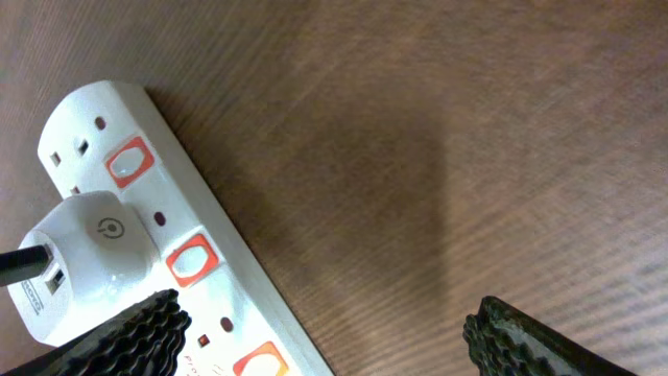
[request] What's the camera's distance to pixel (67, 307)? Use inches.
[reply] Looks like 5.0 inches.
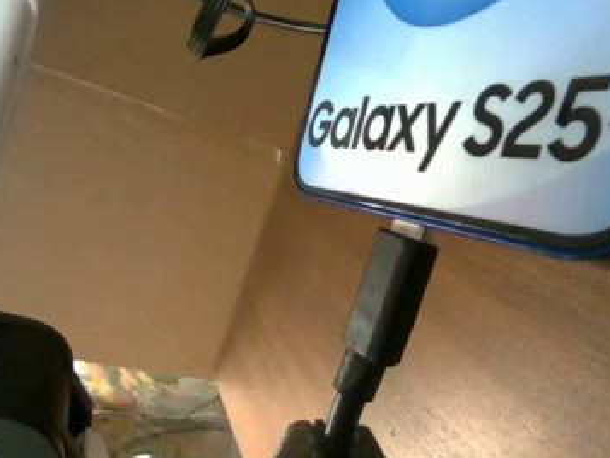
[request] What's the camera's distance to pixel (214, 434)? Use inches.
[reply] Looks like 90.9 inches.
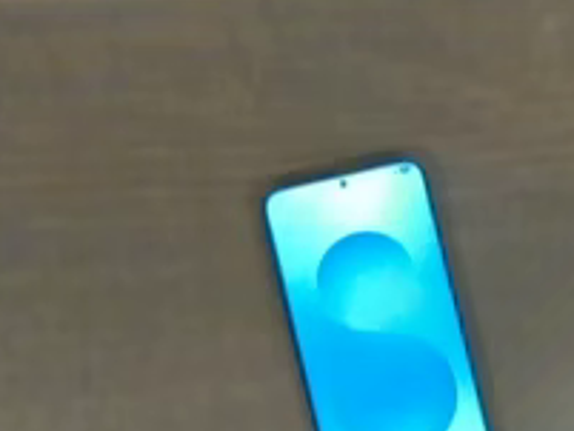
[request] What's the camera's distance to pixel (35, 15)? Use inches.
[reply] Looks like 17.5 inches.
